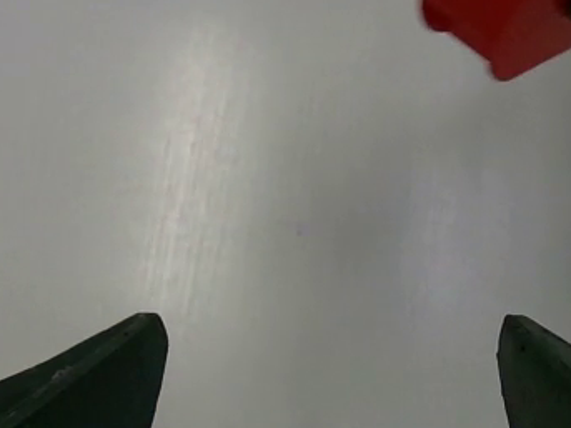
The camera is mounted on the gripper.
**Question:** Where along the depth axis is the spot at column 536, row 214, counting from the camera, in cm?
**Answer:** 42.2

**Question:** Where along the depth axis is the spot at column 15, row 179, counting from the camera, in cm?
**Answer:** 36.9

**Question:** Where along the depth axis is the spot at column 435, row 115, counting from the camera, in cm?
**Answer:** 42.4

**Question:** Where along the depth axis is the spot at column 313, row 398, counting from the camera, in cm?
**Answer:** 36.8

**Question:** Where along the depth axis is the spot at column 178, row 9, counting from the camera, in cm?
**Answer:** 40.9

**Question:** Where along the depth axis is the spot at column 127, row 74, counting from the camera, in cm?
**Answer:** 39.4

